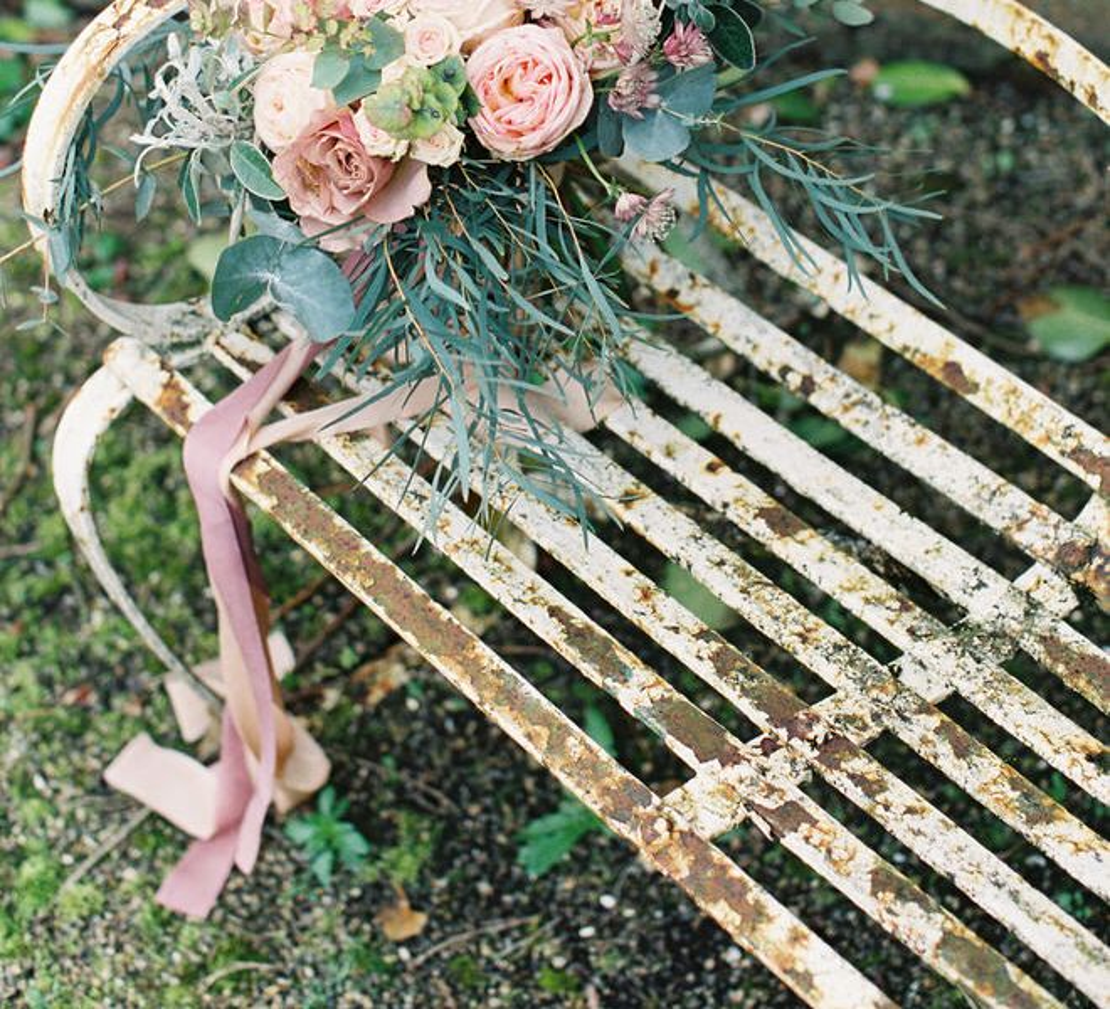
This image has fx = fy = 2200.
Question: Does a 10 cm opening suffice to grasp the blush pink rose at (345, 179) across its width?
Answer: Yep.

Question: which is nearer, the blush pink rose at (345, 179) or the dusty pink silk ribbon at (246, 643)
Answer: Of the two, the blush pink rose at (345, 179) and the dusty pink silk ribbon at (246, 643), the one nearest the camera is the blush pink rose.

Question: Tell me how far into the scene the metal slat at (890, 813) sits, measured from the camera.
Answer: The z-distance from the camera to the metal slat at (890, 813) is 101.7 cm.

